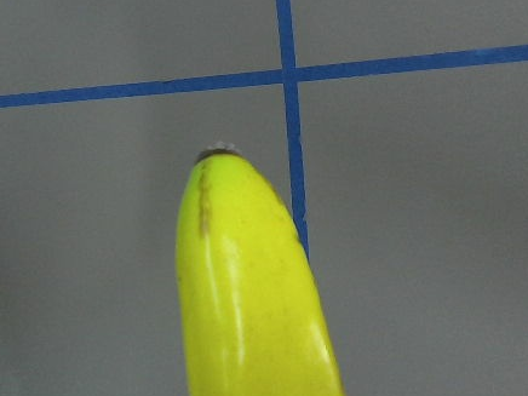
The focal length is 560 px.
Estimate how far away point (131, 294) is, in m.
0.46
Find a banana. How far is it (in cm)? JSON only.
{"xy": [263, 376], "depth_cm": 14.2}
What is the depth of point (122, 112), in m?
0.44
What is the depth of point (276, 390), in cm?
14.1
